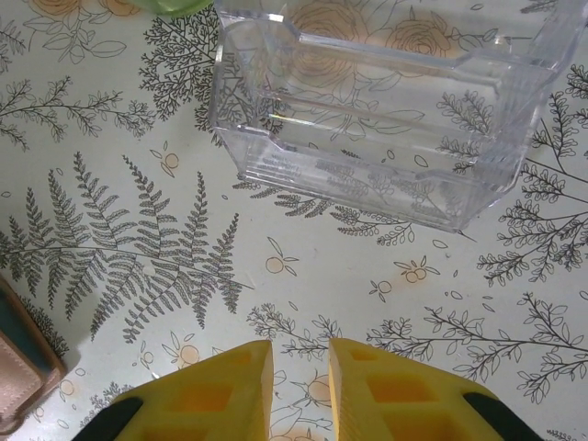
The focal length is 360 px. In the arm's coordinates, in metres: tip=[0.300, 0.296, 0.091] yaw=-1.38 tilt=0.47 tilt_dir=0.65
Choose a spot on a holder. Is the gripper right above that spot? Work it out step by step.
Holder: pixel (20, 363)
Spot straight below the gripper: (335, 292)
Offset right in the image: about -0.168 m
Offset up in the image: about -0.040 m
Image right, in the arm's axes = (cos(yaw), sin(yaw)) = (cos(-1.38), sin(-1.38)) = (0.190, -0.982)
Image up, in the arm's axes = (-sin(yaw), cos(yaw)) = (0.982, 0.190)
Move = offset right * image right + offset up * image up = -0.168 * (0.190, -0.982) + (-0.040) * (0.982, 0.190) = (-0.071, 0.157) m
New position = tip + move = (0.300, 0.296) + (-0.071, 0.157) = (0.229, 0.453) m
Length of the move = sqrt((-0.071)^2 + 0.157^2) = 0.172 m
Lined up (within 0.02 m)? 0.172 >= 0.02, so no
